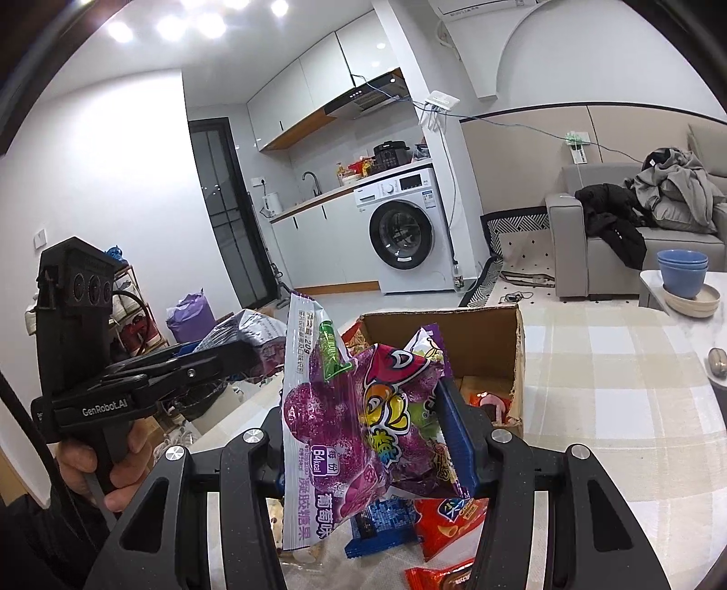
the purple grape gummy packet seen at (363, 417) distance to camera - 0.3 ft
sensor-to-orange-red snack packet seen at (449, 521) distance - 0.5 ft
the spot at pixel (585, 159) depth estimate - 4.6 ft
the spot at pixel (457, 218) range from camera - 5.6 ft
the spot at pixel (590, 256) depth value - 3.7 ft
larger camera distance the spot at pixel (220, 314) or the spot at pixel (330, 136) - the spot at pixel (330, 136)
